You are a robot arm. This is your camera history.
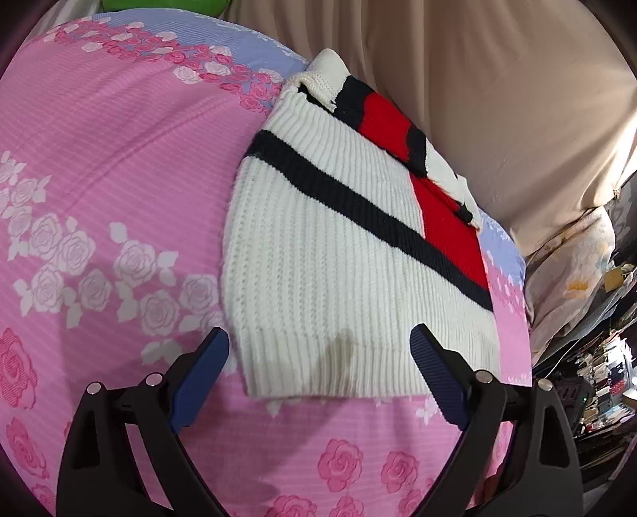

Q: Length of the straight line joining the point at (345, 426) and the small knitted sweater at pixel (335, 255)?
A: 4.6 inches
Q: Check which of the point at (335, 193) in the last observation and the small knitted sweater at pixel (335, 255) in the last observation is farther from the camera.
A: the point at (335, 193) in the last observation
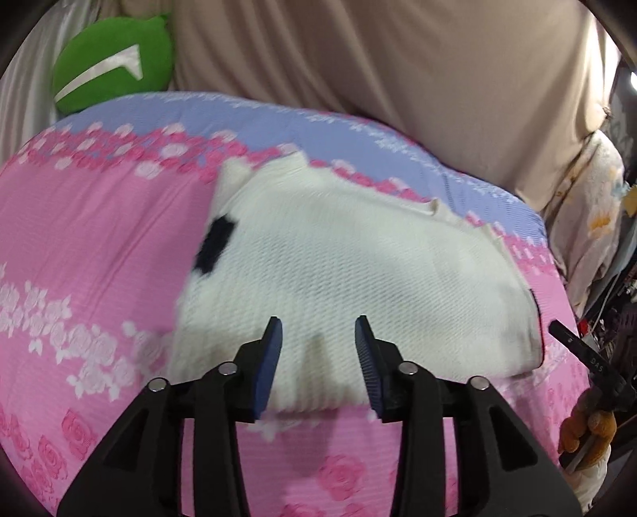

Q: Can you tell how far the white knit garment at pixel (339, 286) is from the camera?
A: 7.2 inches
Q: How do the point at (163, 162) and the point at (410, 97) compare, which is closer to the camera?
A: the point at (163, 162)
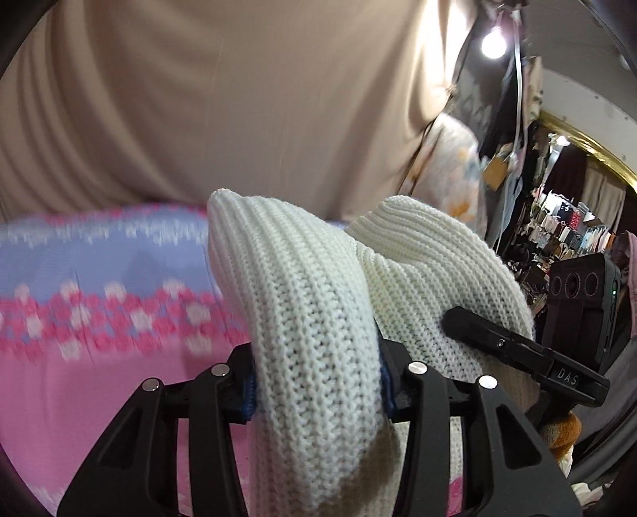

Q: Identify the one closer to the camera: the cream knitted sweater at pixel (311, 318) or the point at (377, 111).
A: the cream knitted sweater at pixel (311, 318)
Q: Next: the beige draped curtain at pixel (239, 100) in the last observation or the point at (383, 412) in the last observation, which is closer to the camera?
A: the point at (383, 412) in the last observation
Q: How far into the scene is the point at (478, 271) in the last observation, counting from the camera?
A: 5.5 inches
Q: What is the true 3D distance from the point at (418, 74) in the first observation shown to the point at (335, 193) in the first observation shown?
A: 17.4 inches
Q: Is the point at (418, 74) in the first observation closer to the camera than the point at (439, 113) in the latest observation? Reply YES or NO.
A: YES
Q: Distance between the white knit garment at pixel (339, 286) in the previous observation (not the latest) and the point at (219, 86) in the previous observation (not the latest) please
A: 23.2 inches
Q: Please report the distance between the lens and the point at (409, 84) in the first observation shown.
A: 16.4 inches
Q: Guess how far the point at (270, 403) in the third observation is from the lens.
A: 2.9 inches
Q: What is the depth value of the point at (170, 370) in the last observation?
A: 9.7 inches
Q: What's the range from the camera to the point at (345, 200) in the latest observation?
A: 27.1 inches
